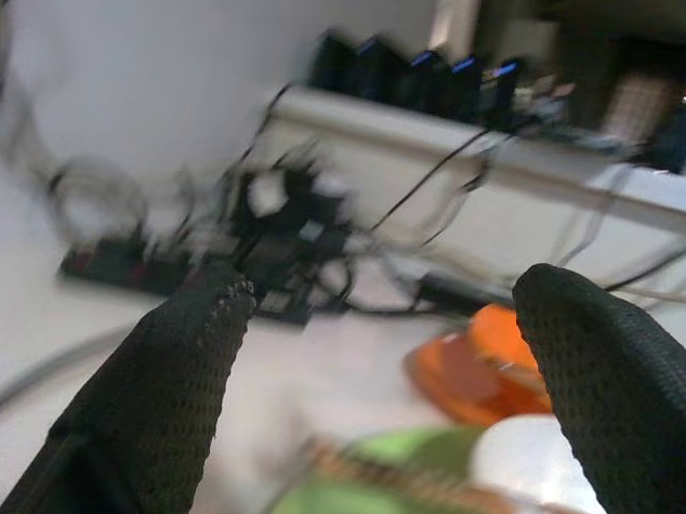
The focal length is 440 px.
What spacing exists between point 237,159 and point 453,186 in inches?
13.63

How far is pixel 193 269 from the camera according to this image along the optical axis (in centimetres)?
45.4

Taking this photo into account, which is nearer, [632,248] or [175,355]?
[175,355]

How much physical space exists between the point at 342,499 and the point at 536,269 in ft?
0.664

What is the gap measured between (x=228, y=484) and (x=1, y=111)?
0.426 m

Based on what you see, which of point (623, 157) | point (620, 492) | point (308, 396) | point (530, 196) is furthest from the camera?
point (530, 196)

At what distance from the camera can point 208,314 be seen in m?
0.076

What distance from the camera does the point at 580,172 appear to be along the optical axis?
21.31 inches

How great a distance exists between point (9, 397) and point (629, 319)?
33.3 centimetres

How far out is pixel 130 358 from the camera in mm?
65

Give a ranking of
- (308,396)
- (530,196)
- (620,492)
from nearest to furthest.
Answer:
(620,492), (308,396), (530,196)

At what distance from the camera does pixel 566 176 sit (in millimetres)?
553

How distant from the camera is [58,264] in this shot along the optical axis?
46.0 cm

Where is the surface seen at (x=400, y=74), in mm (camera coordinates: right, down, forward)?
(97, -308, 732)

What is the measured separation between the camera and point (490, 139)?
583 mm

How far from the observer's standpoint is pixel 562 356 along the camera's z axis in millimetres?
81

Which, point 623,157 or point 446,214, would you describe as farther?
point 446,214

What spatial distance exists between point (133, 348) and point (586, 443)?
0.249 ft

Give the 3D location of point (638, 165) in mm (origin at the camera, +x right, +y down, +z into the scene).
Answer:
(354, -110, 515)

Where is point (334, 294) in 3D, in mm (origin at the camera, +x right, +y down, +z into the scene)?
(-10, 46, 532)

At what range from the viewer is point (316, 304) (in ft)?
1.654

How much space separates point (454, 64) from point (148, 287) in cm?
55.0

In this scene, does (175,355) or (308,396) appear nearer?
(175,355)
